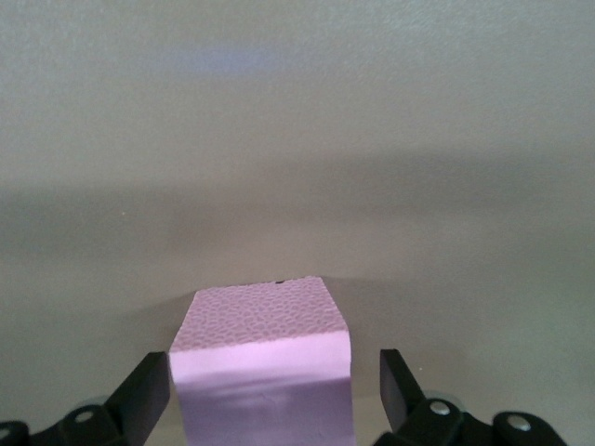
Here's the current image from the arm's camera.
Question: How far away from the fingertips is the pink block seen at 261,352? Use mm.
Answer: Estimated at 46 mm.

